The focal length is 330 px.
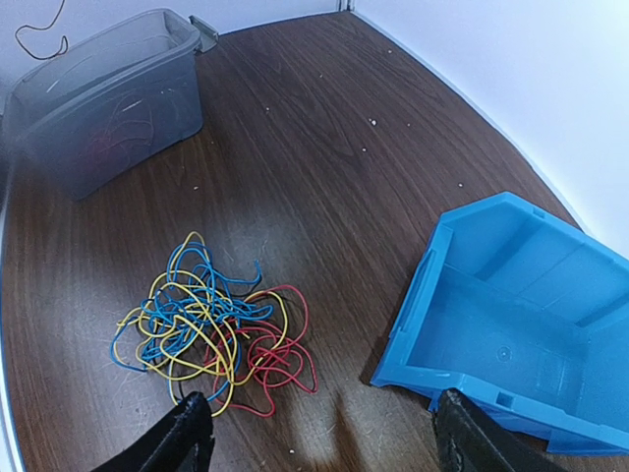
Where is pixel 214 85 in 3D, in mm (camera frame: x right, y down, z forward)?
(-158, -224, 452)

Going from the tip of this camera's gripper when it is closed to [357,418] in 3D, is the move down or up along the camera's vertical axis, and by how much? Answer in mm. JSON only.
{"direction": "down", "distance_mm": 94}

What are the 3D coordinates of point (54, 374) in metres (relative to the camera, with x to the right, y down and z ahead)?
(-0.259, 0.137, 0.234)

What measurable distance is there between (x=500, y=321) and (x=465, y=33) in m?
0.43

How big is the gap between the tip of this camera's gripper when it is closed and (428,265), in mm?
186

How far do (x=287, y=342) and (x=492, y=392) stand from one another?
0.17m

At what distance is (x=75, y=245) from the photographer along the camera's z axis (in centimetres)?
30.7

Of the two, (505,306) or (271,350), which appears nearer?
(271,350)

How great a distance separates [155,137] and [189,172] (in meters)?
0.06

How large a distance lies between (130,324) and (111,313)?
26 millimetres

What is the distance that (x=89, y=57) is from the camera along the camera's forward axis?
327 millimetres

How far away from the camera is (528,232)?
226 millimetres

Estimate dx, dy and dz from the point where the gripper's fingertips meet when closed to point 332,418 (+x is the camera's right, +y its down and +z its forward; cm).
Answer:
(0.9, 9.4, 14.8)

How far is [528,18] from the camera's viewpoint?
31.7 cm

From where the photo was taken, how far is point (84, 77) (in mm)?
338

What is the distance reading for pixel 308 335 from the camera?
276 mm

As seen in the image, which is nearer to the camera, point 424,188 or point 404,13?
point 424,188

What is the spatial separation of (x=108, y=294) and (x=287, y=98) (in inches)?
13.13

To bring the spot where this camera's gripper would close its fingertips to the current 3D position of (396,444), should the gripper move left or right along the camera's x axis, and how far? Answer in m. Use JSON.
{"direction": "right", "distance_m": 0.061}

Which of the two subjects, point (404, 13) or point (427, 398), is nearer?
point (427, 398)

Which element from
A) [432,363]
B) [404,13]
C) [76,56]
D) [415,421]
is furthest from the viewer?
[404,13]

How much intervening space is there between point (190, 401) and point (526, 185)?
44.0 centimetres

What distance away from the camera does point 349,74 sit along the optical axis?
47.3 cm

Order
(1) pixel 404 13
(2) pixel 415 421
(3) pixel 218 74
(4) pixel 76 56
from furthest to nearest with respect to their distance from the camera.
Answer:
(1) pixel 404 13 > (3) pixel 218 74 > (4) pixel 76 56 > (2) pixel 415 421

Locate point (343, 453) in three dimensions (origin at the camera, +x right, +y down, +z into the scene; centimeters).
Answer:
(1.9, 17.4, 22.5)

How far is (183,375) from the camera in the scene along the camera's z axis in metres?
0.25

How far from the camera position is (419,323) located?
0.23m
